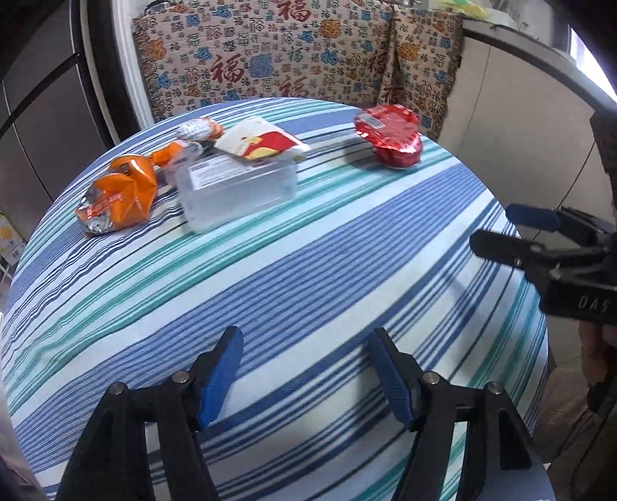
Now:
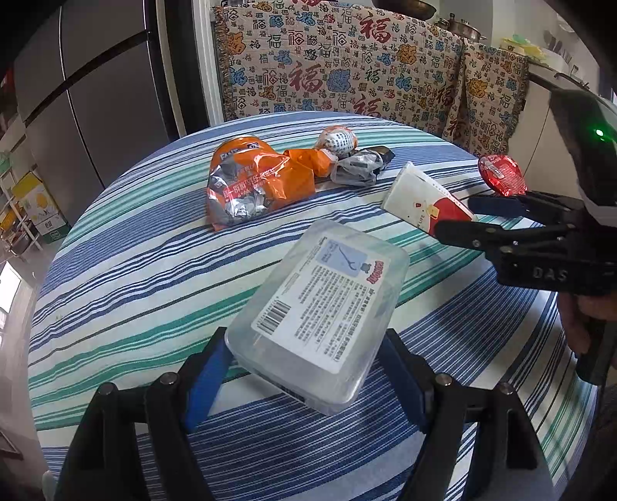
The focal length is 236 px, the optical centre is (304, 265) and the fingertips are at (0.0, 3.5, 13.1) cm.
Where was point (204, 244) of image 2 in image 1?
[88, 252]
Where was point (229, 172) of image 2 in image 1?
[94, 194]
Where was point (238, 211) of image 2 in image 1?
[94, 227]
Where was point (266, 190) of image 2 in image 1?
[111, 211]
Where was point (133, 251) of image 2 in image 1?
[52, 267]
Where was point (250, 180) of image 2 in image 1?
[103, 202]
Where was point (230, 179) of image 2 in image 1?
[94, 199]
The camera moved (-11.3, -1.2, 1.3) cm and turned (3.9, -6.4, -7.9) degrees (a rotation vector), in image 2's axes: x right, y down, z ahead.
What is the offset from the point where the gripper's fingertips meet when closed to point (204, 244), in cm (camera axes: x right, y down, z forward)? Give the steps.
Match in image 1: (88, 252)
Lens distortion: too large to triangulate
Estimated depth: about 16.7 cm
Right of the camera: about -7.6 cm
Down from the camera: about -1.6 cm
Offset = (right, down, depth) - fingertips = (-7.6, -1.6, 16.7) - (0.0, 3.5, 13.1) = (-7.6, -5.1, 3.6) cm
If I closed now, would that point be between the fingertips? no
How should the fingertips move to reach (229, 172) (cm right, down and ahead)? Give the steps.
Match in image 1: (94, 194)
Lens distortion: too large to triangulate
Estimated depth: about 15.5 cm
Right of the camera: about -5.4 cm
Down from the camera: about -6.7 cm
Offset = (right, down, depth) - fingertips = (-5.4, -6.7, 15.5) - (0.0, 3.5, 13.1) = (-5.4, -10.2, 2.4) cm
If I closed now, would that point be between the fingertips? no
